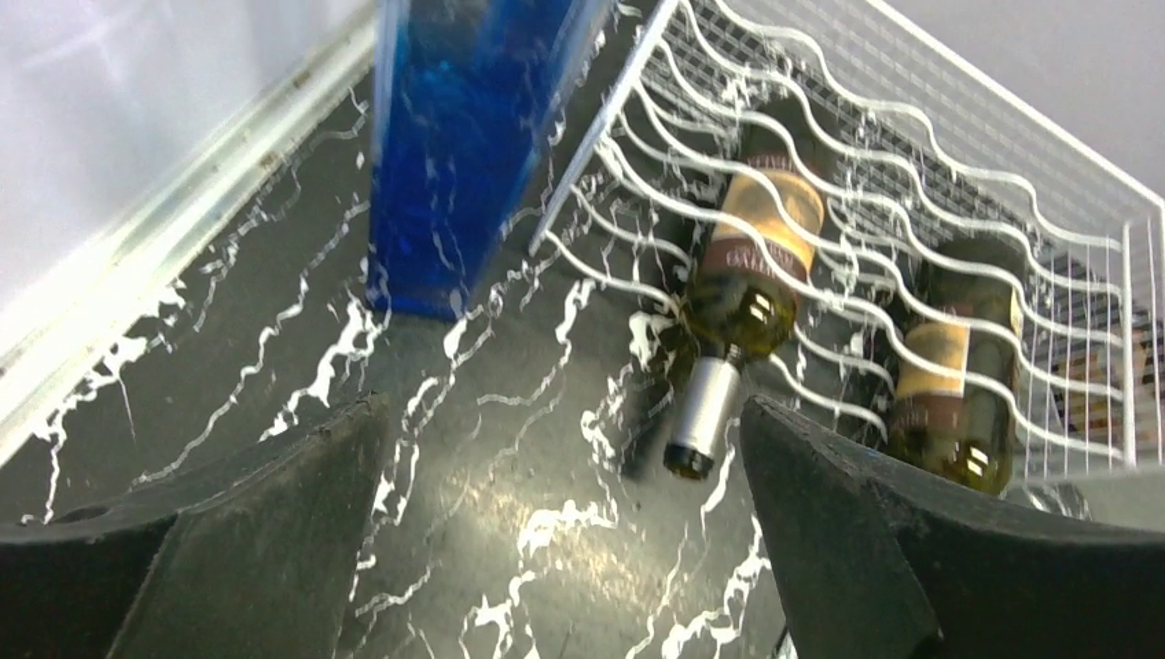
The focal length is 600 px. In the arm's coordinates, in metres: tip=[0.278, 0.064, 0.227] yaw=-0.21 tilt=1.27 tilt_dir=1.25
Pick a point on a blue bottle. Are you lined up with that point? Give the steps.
Blue bottle: at (478, 58)
Where the gripper would land if lowered straight down: (441, 494)
Error right in the image ≈ -0.026 m (measured parallel to the ground, though from here the point appears right of the landing spot)
Error up in the image ≈ 0.110 m
Image right, in the arm's axes = (cos(yaw), sin(yaw)) = (cos(-0.21), sin(-0.21)) = (0.978, -0.208)
Image up, in the arm's axes = (-sin(yaw), cos(yaw)) = (0.208, 0.978)
Move = error right × image right + error up × image up = -0.026 × (0.978, -0.208) + 0.110 × (0.208, 0.978) = (-0.003, 0.113) m
Target = tip + move = (0.278, 0.064) + (-0.003, 0.113) = (0.275, 0.177) m
Distance to move = √((-0.003)² + 0.113²) = 0.113 m
Lined up (within 0.02 m)? 0.113 ≥ 0.02, so no
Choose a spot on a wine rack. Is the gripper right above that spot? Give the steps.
Wine rack: at (960, 140)
Where the gripper would land if lowered straight down: (441, 494)
Error right in the image ≈ 0.341 m
Error up in the image ≈ 0.254 m
Image right, in the arm's axes = (cos(yaw), sin(yaw)) = (cos(-0.21), sin(-0.21)) = (0.978, -0.208)
Image up, in the arm's axes = (-sin(yaw), cos(yaw)) = (0.208, 0.978)
Move = error right × image right + error up × image up = 0.341 × (0.978, -0.208) + 0.254 × (0.208, 0.978) = (0.386, 0.177) m
Target = tip + move = (0.278, 0.064) + (0.386, 0.177) = (0.664, 0.241) m
Distance to move = √(0.386² + 0.177²) = 0.425 m
Lined up (within 0.02 m)? 0.425 ≥ 0.02, so no
